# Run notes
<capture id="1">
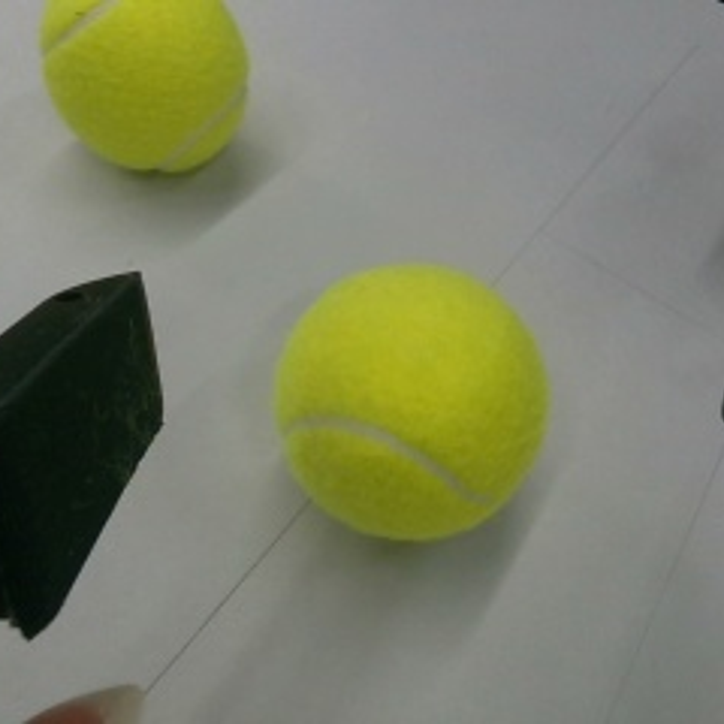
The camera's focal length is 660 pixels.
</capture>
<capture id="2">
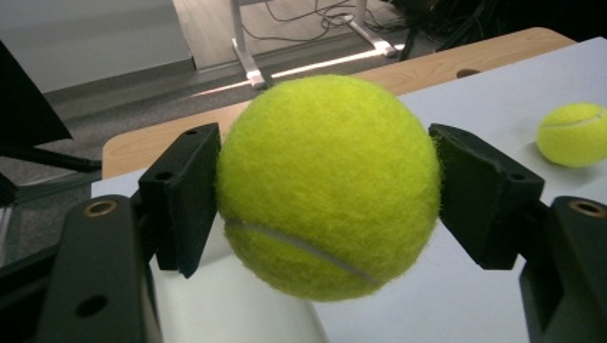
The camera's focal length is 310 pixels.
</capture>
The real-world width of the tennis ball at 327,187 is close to 6.7 cm.
